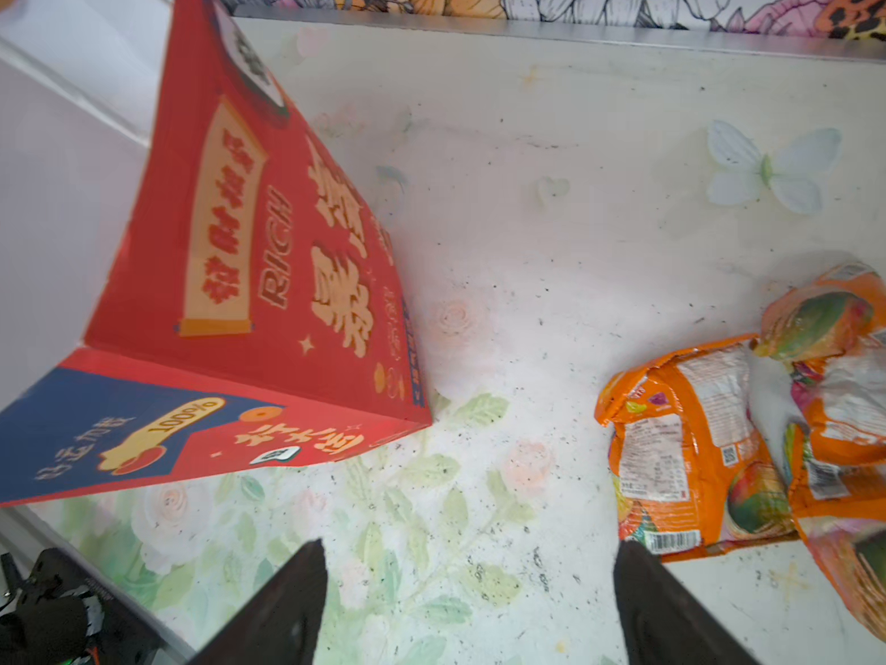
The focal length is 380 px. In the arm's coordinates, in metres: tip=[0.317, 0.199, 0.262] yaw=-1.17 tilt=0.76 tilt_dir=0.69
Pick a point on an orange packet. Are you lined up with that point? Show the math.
Orange packet: at (701, 496)
Where the gripper would land if it went straight down: (543, 481)
Error right in the picture ≈ 0.111 m
Error up in the picture ≈ -0.005 m
Picture right, in the arm's axes = (cos(yaw), sin(yaw)) = (cos(-1.17), sin(-1.17)) = (0.390, -0.921)
Picture up, in the arm's axes = (-sin(yaw), cos(yaw)) = (0.921, 0.390)
Move = error right * picture right + error up * picture up = 0.111 * (0.390, -0.921) + (-0.005) * (0.921, 0.390) = (0.039, -0.104) m
Target = tip + move = (0.317, 0.199) + (0.039, -0.104) = (0.356, 0.095) m
Length of the move = sqrt(0.039^2 + (-0.104)^2) = 0.111 m
Lined up (within 0.02 m)? 0.111 >= 0.02, so no
